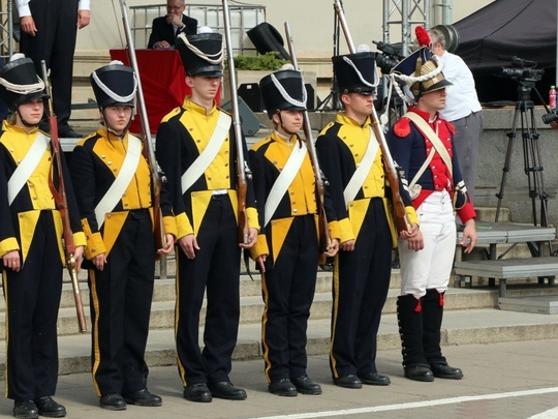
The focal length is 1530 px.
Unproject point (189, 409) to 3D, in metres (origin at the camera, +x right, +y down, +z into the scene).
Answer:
(-0.50, 1.12, 8.61)

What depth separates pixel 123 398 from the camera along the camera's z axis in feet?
28.4

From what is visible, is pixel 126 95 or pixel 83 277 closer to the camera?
pixel 126 95

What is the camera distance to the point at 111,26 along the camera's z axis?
1992 cm

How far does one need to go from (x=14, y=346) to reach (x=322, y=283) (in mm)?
4516

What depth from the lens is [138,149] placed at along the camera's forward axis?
874 cm

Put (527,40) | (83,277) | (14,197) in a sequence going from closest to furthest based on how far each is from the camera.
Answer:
(14,197)
(83,277)
(527,40)

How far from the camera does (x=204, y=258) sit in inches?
348

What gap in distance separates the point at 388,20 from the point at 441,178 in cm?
654

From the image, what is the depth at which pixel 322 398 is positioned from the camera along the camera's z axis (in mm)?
9016

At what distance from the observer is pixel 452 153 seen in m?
9.81

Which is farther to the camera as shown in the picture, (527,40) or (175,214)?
(527,40)

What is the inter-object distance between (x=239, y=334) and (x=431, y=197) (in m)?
1.97

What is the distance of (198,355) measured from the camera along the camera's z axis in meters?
8.85

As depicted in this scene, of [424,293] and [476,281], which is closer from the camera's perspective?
[424,293]

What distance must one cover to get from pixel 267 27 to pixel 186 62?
10958mm

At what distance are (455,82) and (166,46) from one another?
307cm

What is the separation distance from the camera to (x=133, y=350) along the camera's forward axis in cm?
866

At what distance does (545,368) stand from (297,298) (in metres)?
2.10

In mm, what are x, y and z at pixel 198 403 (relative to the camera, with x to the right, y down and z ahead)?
(-460, 1115, 8763)

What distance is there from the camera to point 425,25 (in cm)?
1581

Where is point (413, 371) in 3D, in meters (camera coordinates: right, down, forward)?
(0.85, 1.03, 9.70)

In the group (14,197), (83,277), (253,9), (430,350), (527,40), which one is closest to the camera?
(14,197)
